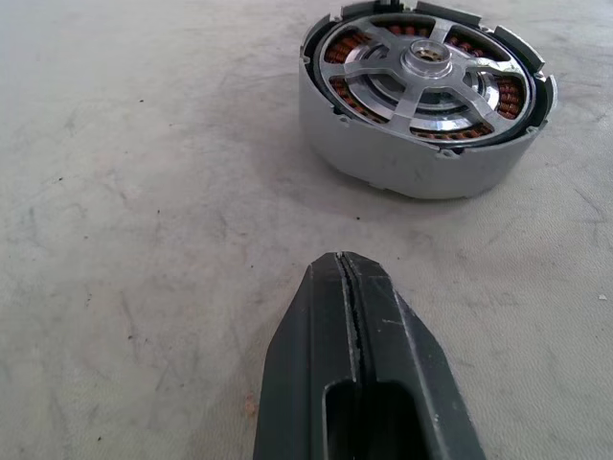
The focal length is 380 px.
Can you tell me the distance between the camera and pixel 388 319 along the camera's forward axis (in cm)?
7.1

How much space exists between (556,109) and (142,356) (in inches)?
7.04

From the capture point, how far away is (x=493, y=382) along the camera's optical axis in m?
0.082

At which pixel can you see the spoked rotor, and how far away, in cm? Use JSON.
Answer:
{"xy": [425, 72], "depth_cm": 11.8}

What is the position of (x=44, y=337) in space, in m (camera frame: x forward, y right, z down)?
(0.089, -0.062, 0.025)

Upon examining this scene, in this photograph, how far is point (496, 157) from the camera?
109 millimetres

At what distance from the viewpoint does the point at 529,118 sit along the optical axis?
0.390 feet

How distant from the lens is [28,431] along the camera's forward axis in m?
0.075

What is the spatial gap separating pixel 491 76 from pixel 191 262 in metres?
0.113

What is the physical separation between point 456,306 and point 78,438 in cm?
8.9

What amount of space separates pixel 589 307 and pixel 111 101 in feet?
0.609

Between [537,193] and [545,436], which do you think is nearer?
[545,436]

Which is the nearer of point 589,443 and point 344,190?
point 589,443

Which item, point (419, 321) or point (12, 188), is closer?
point (419, 321)

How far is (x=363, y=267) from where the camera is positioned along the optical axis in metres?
0.092

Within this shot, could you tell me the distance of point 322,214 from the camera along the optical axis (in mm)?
116

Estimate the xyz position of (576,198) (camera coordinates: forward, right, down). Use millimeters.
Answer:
(120, 88, -11)

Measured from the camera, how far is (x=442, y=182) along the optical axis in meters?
0.111
